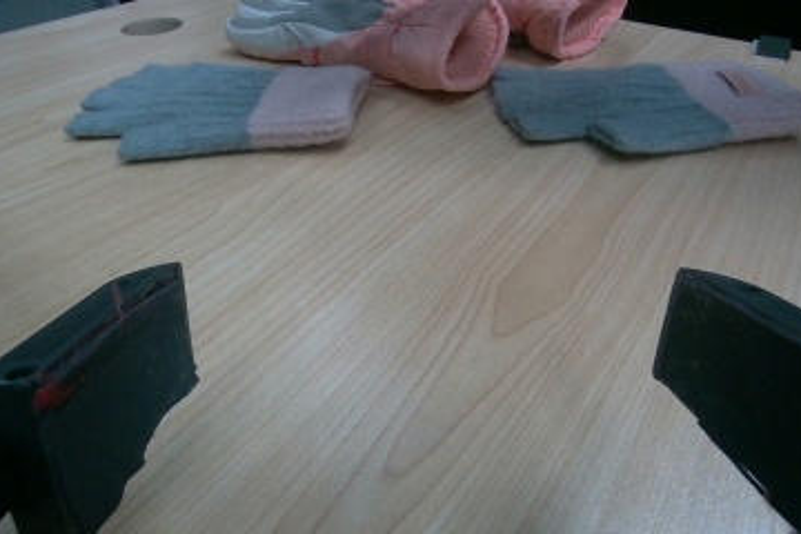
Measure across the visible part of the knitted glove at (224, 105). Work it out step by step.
True size ≈ 16.0 cm
Opposite edges: (71, 120), (363, 93)
Apparent size = √((363 - 71)² + (120 - 93)²) = 293 px
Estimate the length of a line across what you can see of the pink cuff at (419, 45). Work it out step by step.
True size ≈ 11.3 cm
Opposite edges: (323, 45), (503, 45)
Apparent size = 503 - 323 = 180 px
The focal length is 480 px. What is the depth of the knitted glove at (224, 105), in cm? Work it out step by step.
Depth = focal length × true size / apparent size = 480 × 16.0 / 293 = 26.2 cm
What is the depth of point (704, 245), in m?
0.19
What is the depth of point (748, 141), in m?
0.26
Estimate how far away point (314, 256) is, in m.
0.19
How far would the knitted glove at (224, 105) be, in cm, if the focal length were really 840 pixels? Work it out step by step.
Depth = focal length × true size / apparent size = 840 × 16.0 / 293 = 45.9 cm
